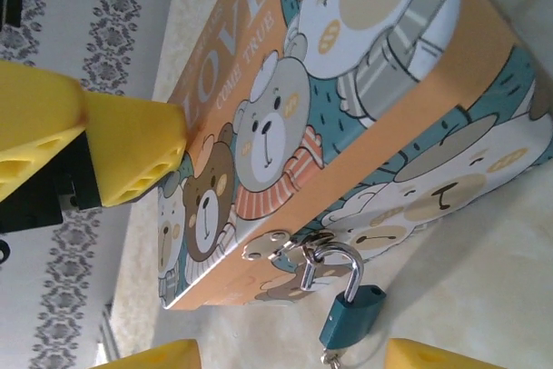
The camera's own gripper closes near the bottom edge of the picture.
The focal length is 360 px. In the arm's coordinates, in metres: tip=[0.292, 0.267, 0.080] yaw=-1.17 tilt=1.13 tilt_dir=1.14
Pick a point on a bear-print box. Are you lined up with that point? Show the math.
Bear-print box: pixel (354, 118)
Going straight down, the gripper lands at: (445, 347)
Gap right in the image ≈ 0.031 m (as if seen from straight overhead; perspective puts the point's pixel left of the landing spot)
Gap up in the image ≈ 0.053 m
Image right, in the arm's axes = (cos(yaw), sin(yaw)) = (cos(-1.17), sin(-1.17)) = (0.390, -0.921)
Image up, in the arm's axes = (-sin(yaw), cos(yaw)) = (0.921, 0.390)
Move = gap right · image right + gap up · image up = 0.031 · (0.390, -0.921) + 0.053 · (0.921, 0.390) = (0.061, -0.008) m
New position = tip + move = (0.292, 0.267) + (0.061, -0.008) = (0.353, 0.259) m
Distance to move = √(0.061² + (-0.008)²) = 0.062 m
Lined up (within 0.02 m)? 0.062 ≥ 0.02, so no
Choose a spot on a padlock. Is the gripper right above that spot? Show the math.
Padlock: pixel (356, 308)
Going straight down, the gripper lands at: (445, 347)
Gap right in the image ≈ -0.021 m
Gap up in the image ≈ 0.014 m
Image right, in the arm's axes = (cos(yaw), sin(yaw)) = (cos(-1.17), sin(-1.17)) = (0.390, -0.921)
Image up, in the arm's axes = (-sin(yaw), cos(yaw)) = (0.921, 0.390)
Move = gap right · image right + gap up · image up = -0.021 · (0.390, -0.921) + 0.014 · (0.921, 0.390) = (0.005, 0.025) m
New position = tip + move = (0.292, 0.267) + (0.005, 0.025) = (0.297, 0.292) m
Distance to move = √(0.005² + 0.025²) = 0.025 m
Lined up (within 0.02 m)? 0.025 ≥ 0.02, so no
